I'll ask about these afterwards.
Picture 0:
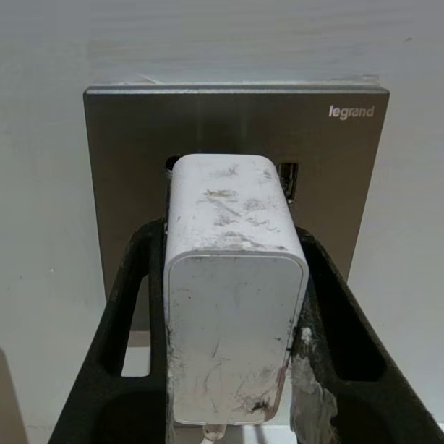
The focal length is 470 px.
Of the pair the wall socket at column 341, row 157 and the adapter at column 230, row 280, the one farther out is the wall socket.
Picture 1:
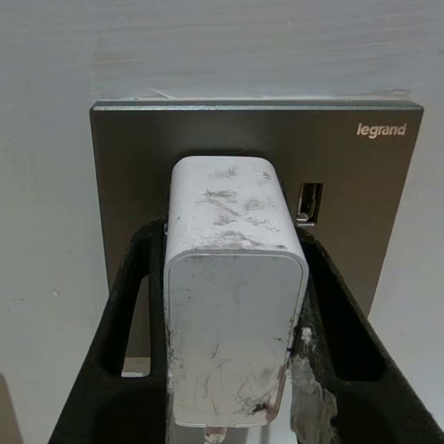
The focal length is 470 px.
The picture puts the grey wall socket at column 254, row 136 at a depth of 120 millimeters.
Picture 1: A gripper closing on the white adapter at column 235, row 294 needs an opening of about 30 millimeters.
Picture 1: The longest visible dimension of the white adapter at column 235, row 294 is 71 millimeters.
